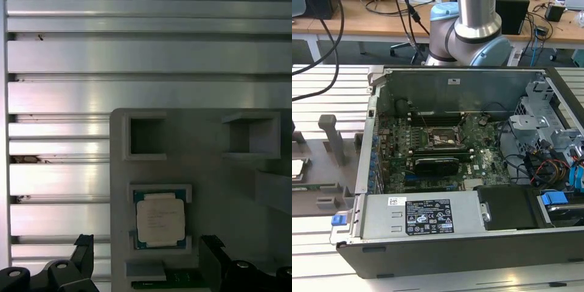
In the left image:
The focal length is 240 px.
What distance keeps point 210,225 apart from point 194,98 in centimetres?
12.4

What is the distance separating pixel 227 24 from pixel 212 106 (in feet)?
0.271

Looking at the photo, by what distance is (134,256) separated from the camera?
0.228m

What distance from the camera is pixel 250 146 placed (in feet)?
0.770

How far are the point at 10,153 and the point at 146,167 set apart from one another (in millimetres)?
132

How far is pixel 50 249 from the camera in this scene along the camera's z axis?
230mm

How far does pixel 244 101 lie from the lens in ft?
0.793

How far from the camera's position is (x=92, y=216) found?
23.1 centimetres

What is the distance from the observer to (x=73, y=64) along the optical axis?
229 mm

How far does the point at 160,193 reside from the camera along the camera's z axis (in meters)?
0.217

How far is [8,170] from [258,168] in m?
0.244

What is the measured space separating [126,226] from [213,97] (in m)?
0.151

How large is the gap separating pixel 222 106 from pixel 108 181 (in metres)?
0.133

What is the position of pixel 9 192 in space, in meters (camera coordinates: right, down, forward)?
(-0.134, 0.046, 0.228)

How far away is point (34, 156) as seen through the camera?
23.1 centimetres

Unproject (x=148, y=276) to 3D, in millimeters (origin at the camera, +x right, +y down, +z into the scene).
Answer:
(2, 114, 207)

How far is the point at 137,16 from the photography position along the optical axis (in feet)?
0.768

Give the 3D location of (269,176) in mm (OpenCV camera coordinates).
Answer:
(111, 28, 220)
